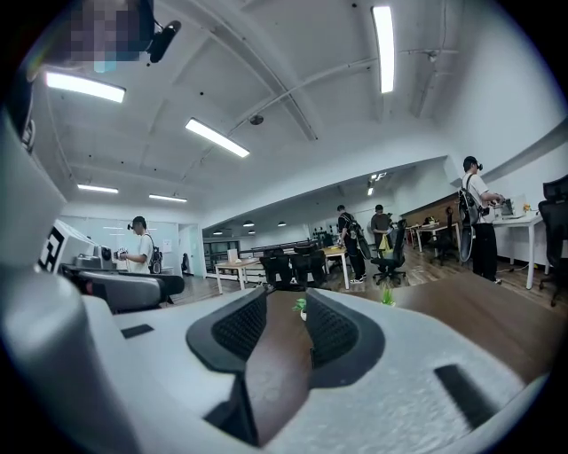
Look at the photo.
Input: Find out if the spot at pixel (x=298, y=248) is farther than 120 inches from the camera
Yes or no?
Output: no
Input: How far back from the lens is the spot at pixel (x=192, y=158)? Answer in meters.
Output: around 3.127 meters
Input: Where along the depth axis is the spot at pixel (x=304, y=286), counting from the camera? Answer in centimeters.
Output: around 203.6 centimeters
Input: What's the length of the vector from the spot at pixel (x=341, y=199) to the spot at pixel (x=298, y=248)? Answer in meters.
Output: around 4.189 meters
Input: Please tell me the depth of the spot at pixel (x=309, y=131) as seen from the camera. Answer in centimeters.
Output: around 274.1 centimeters
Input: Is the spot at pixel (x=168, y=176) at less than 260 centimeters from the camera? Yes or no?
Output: no
